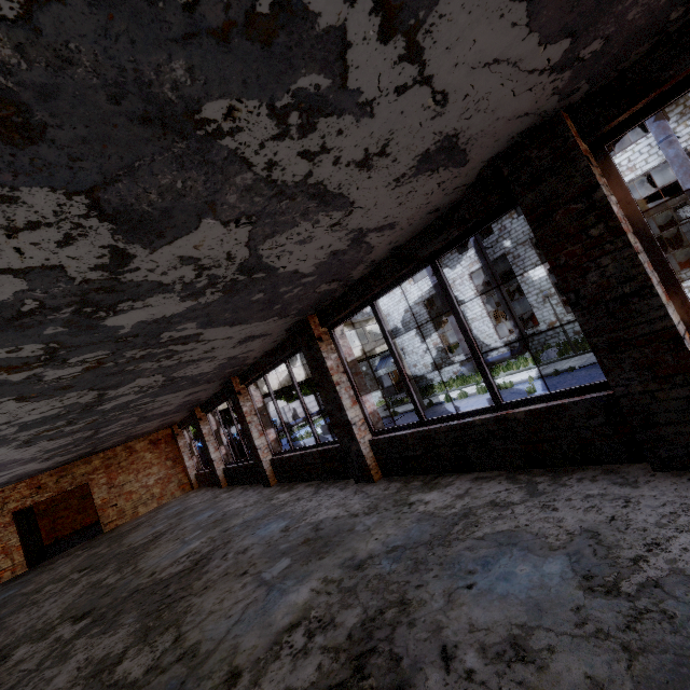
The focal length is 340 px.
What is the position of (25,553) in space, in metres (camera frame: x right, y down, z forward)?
(-12.13, 7.92, 13.09)

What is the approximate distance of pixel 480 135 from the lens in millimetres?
2828

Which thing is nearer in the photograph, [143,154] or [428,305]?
[143,154]

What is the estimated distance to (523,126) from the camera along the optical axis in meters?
2.97

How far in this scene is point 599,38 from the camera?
2.28m

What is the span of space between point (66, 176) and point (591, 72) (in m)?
3.58

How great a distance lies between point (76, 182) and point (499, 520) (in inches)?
161

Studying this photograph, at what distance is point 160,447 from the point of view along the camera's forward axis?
16.5 metres

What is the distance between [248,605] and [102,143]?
4.24 m

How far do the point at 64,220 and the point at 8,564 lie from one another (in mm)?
17500

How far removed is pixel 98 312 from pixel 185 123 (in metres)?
2.18

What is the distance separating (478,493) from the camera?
159 inches

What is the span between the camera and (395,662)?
2205 millimetres

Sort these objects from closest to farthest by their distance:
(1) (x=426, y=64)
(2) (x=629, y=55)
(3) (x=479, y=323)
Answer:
(1) (x=426, y=64), (2) (x=629, y=55), (3) (x=479, y=323)

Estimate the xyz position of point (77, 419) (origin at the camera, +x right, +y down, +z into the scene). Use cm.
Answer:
(-544, 152, 700)

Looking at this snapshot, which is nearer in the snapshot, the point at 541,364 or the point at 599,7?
the point at 599,7

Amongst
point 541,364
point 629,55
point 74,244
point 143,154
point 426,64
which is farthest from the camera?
point 541,364

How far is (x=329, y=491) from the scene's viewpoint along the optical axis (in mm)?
6684

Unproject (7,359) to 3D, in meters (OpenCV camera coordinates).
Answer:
(-3.21, 0.14, 3.27)

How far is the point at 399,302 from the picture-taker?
2980 centimetres

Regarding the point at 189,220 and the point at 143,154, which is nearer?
the point at 143,154

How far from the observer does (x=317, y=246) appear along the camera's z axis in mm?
3629

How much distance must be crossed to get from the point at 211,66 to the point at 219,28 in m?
0.15
